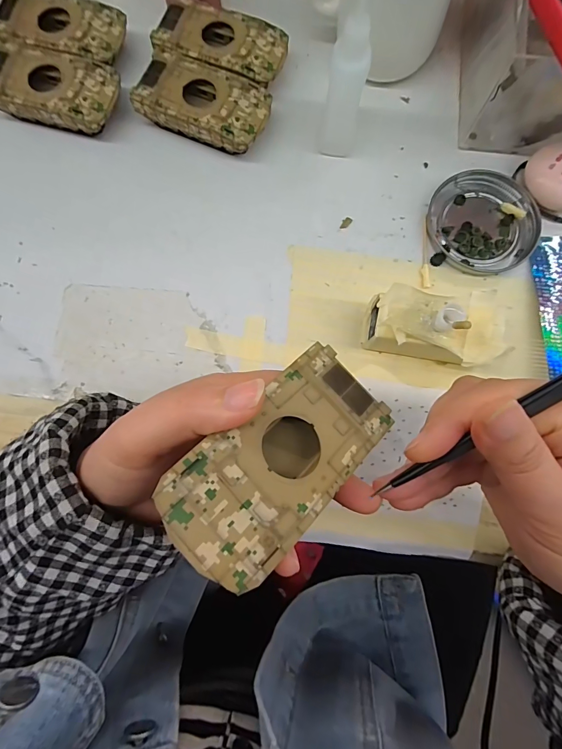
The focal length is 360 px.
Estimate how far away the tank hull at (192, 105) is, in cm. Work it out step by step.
Edges: (140, 80), (264, 127)
Real size ≈ 10.1 cm
Apparent size = sqrt((264 - 140)^2 + (127 - 80)^2) = 133 px
Depth = focal length * real size / apparent size = 360 * 10.1 / 133 = 27.3 cm
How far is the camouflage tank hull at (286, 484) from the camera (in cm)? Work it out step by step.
Edges: (183, 556), (363, 386)
Real size ≈ 10.1 cm
Apparent size = sqrt((363 - 183)^2 + (556 - 386)^2) = 248 px
Depth = focal length * real size / apparent size = 360 * 10.1 / 248 = 14.7 cm
